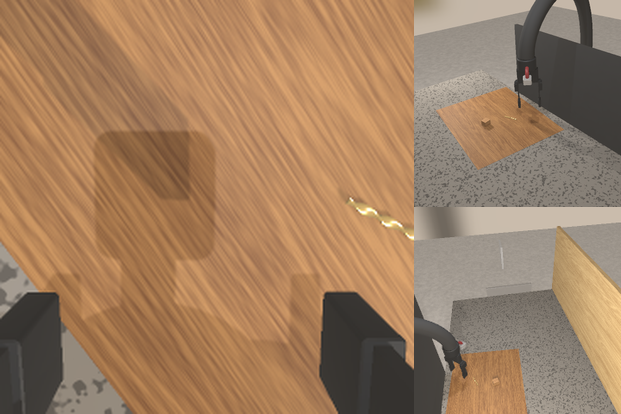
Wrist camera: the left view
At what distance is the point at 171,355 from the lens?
7.33 inches

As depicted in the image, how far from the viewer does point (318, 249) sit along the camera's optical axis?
181 millimetres

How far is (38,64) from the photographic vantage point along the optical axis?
0.17 metres

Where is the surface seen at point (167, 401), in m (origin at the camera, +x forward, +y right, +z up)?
(0.189, -0.015, -0.075)

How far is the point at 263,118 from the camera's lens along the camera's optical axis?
0.17 m

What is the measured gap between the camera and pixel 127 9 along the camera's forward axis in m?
0.17

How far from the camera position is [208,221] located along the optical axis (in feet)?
0.59

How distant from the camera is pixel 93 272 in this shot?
182 millimetres

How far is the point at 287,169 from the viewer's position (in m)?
0.18

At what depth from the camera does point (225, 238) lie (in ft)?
0.59

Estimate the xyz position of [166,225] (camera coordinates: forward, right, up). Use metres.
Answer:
(0.179, -0.015, -0.007)
